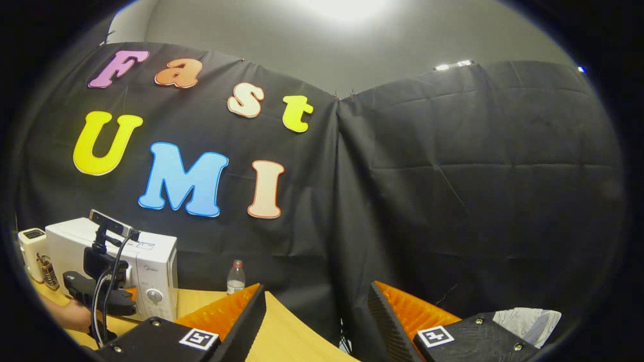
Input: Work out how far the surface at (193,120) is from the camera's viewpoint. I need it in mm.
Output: About 762 millimetres.
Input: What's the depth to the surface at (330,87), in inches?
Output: About 55.2 inches.
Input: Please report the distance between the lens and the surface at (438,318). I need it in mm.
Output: About 76 millimetres.
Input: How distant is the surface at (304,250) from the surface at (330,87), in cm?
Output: About 126.5 centimetres.
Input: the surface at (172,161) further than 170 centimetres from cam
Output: No.
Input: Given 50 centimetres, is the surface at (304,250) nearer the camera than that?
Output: No.
